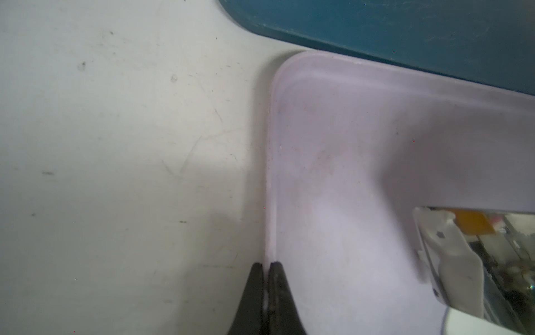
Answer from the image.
Input: By how much, and which way, is the lilac tray located at (333,174) off to the side of the gripper in inches?
Output: right by 1.6 in
Input: How much more must the gripper move forward for its fingers to be level with the lilac tray located at (333,174) in inches?
Output: 1.3 in
Input: If I want the jaws centered on the lilac tray located at (333,174) vertically in the wrist view, how far up or down do I go in inches?
Output: up by 1.3 in
